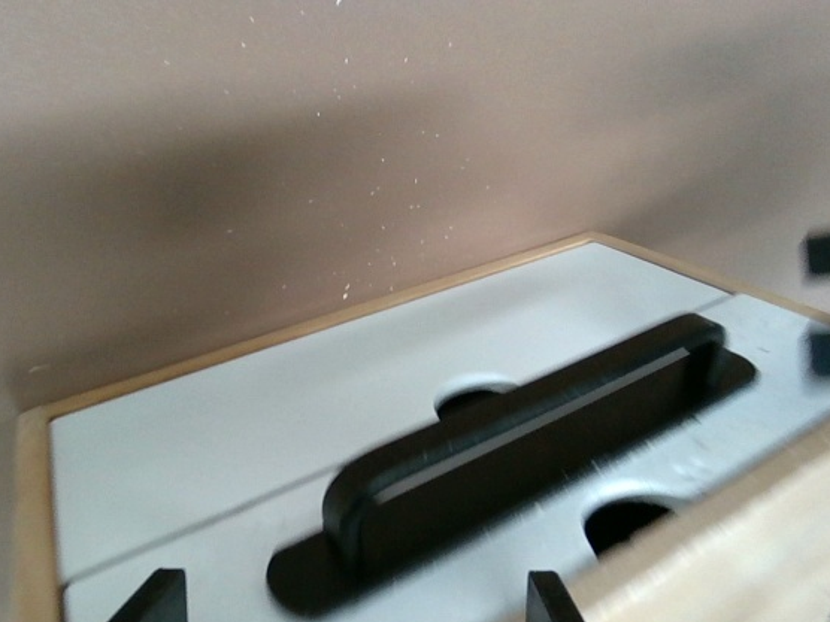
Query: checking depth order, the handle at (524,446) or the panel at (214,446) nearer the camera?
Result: The handle sits closer.
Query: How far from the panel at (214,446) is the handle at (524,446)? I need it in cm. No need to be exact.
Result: Close to 13 cm.
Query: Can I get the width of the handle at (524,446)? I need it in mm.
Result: Roughly 40 mm.
